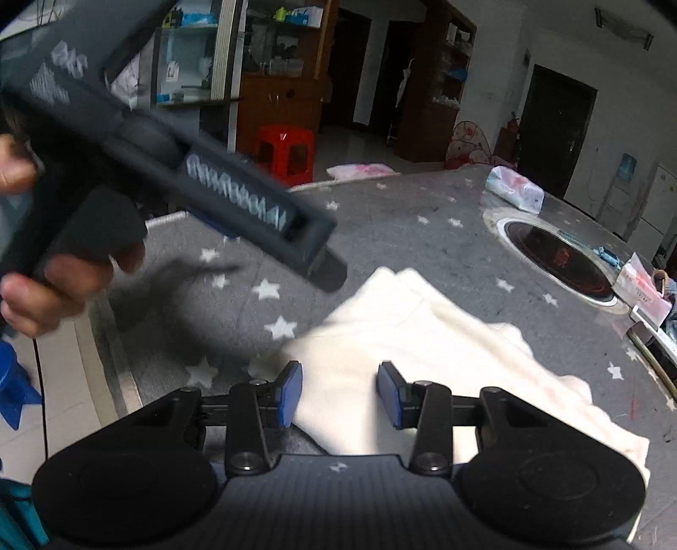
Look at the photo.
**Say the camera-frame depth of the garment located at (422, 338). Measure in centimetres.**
~20.5cm

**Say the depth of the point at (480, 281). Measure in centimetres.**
~31.0cm

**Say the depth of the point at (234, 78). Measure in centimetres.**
~142.3cm

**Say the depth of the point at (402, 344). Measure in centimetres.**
~19.3cm

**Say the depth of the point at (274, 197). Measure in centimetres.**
~8.8cm

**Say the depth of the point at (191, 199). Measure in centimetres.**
~8.3cm

